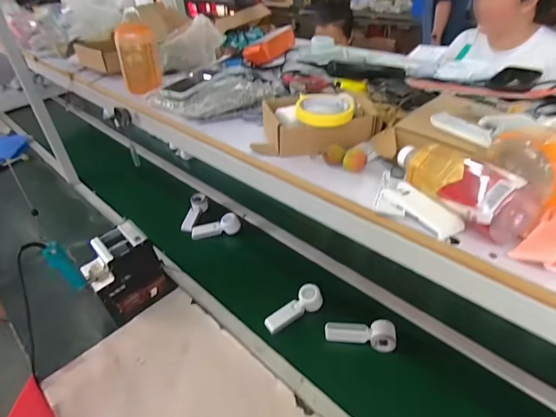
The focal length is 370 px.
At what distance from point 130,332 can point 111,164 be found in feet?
3.04

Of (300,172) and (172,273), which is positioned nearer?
(300,172)

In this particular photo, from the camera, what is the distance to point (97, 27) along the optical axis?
114.9 cm

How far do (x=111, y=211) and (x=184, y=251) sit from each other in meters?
0.32

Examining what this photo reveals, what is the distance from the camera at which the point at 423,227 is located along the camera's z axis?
0.44 metres

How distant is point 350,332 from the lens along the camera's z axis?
93.5 cm

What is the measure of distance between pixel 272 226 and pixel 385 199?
86.5cm

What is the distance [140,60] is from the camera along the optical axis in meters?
0.83

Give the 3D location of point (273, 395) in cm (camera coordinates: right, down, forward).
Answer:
(-1.0, 41.9, 83.0)

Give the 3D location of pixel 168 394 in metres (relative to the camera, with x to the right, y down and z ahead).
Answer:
(-0.248, 0.420, 0.839)

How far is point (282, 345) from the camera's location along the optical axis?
990mm

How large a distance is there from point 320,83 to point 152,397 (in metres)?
0.80

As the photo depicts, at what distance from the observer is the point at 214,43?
1.05m

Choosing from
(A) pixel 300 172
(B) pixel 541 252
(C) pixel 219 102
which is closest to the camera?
(B) pixel 541 252

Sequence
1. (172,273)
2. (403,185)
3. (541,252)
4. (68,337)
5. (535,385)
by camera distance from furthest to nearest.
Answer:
1. (172,273)
2. (68,337)
3. (535,385)
4. (403,185)
5. (541,252)

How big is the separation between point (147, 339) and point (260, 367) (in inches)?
11.85

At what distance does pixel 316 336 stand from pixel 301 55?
0.76 metres

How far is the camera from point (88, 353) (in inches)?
36.66

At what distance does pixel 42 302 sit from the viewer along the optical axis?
2.849 feet

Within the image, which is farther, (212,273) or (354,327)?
(212,273)

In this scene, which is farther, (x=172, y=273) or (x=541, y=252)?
(x=172, y=273)

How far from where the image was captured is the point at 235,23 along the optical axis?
110.0 cm

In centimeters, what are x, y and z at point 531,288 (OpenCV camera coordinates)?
(25.4, 8.0, 37.2)
